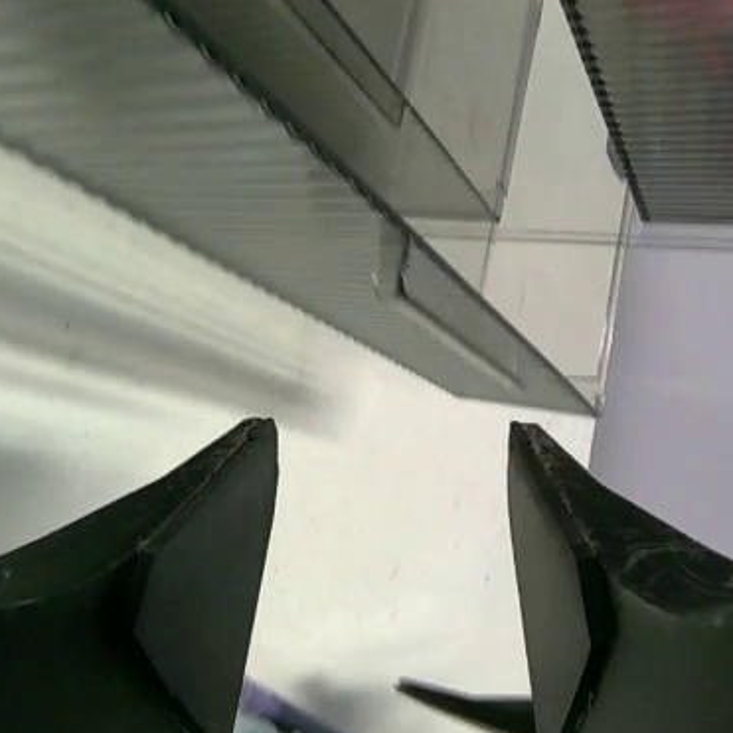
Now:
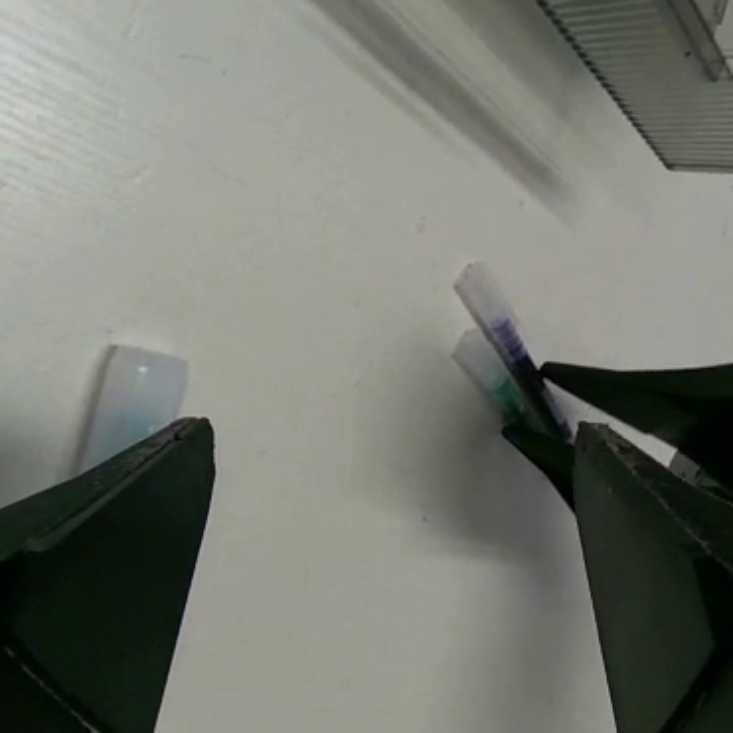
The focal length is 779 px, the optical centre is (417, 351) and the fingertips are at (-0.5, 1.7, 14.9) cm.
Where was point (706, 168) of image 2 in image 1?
[496, 401]
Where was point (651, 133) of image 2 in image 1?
[429, 376]
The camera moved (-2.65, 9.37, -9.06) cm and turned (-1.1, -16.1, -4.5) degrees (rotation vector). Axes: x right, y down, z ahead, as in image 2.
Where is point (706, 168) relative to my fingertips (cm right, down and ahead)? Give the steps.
Same point in image 1: (496, 401)
Lens distortion: small
With the camera's turn undone = (496, 401) rotated by (1.1, 16.1, 4.5) degrees = (725, 404)
Disparity in y = 404 - 168 = 236 px
Pixels from centre = 404 - 351 = 53 px
Depth = (focal length · move down - pixels from centre · move ahead) / disparity = (779 · 9.37 - 53 · (-9.06)) / 236 = (7299.23 - (-480.18)) / 236 = 7779.41 / 236 = 33.0 cm
Right of the camera = (x - centre x) · depth / focal length = (706 - 417) · 33.0 / 779 = 12.2 cm
Down from the camera = (y - centre y) · depth / focal length = (168 - 351) · 33.0 / 779 = -7.8 cm
Offset = (right, down, depth) - fingertips = (12.2, -7.8, 33.0) - (-0.5, 1.7, 14.9) = (12.7, -9.5, 18.1) cm
If I closed now, would that point be between the fingertips? no
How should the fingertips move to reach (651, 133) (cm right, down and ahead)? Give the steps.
Same point in image 1: (429, 376)
Lens distortion: small
With the camera's turn undone = (429, 376) rotated by (1.1, 16.1, 4.5) degrees = (653, 372)
Disparity in y = 372 - 133 = 239 px
Pixels from centre = 372 - 351 = 21 px
Depth = (focal length · move down - pixels from centre · move ahead) / disparity = (779 · 9.37 - 21 · (-9.06)) / 239 = (7299.23 - (-190.26)) / 239 = 7489.49 / 239 = 31.3 cm
Right of the camera = (x - centre x) · depth / focal length = (651 - 417) · 31.3 / 779 = 9.4 cm
Down from the camera = (y - centre y) · depth / focal length = (133 - 351) · 31.3 / 779 = -8.8 cm
Offset = (right, down, depth) - fingertips = (9.4, -8.8, 31.3) - (-0.5, 1.7, 14.9) = (9.9, -10.5, 16.4) cm
If I closed now, would that point be between the fingertips? no
